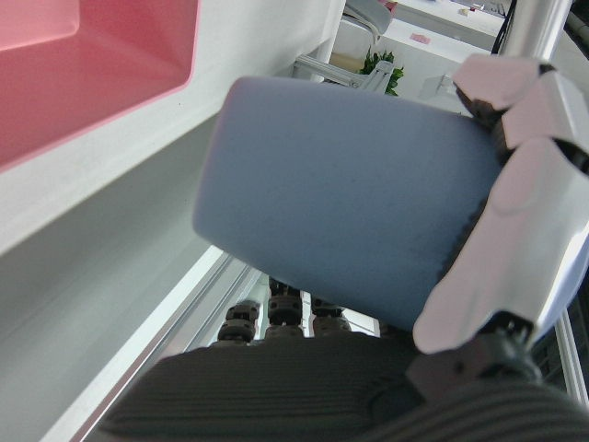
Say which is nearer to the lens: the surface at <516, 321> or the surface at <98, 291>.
The closer one is the surface at <516, 321>.
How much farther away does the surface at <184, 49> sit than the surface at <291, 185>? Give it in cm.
It's 30.6 centimetres farther away.
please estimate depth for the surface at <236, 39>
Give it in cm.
Around 72.0 centimetres.
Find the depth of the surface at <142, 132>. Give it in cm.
About 57.5 centimetres.
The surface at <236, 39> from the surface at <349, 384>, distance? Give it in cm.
About 72.6 centimetres.
